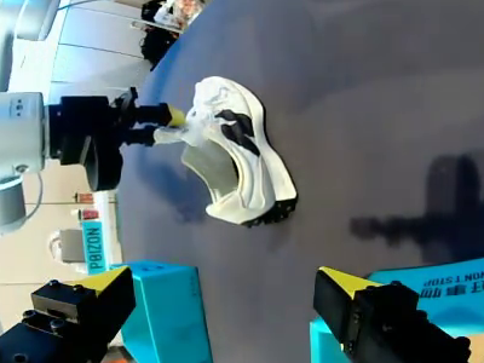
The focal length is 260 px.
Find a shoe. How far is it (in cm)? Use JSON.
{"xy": [220, 132], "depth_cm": 36.0}
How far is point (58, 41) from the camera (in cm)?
151.4
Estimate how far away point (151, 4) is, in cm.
232.5
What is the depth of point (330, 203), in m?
0.316
